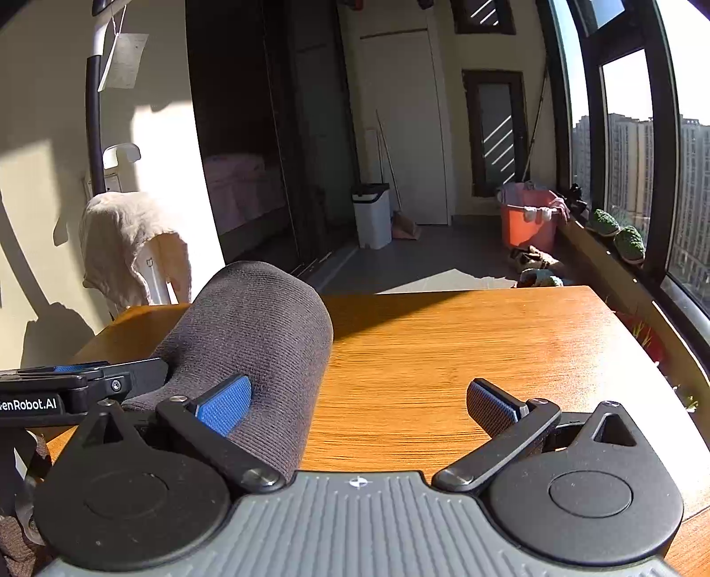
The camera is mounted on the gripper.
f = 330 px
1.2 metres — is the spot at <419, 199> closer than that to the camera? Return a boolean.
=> false
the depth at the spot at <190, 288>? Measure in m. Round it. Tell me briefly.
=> Roughly 0.5 metres from the viewpoint.
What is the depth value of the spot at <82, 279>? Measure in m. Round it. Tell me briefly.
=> Somewhere near 0.5 metres.
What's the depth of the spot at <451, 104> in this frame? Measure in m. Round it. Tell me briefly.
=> Around 2.0 metres.
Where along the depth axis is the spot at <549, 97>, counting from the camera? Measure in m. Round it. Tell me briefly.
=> It's about 1.7 metres away.
